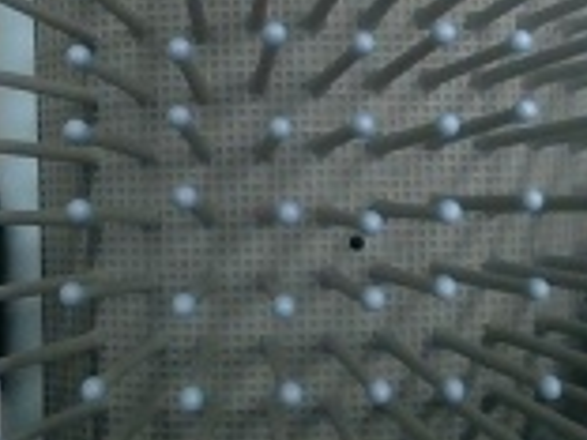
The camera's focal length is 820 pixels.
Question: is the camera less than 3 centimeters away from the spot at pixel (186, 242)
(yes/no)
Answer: no

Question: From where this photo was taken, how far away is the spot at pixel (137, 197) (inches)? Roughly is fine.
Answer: 3 inches

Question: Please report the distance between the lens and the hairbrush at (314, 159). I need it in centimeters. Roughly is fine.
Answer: 8 centimeters

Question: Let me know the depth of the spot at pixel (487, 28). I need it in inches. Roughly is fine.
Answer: 3 inches

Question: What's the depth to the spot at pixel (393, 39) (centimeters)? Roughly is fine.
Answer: 8 centimeters

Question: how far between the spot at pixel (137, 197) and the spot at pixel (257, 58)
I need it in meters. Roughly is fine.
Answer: 0.02 meters

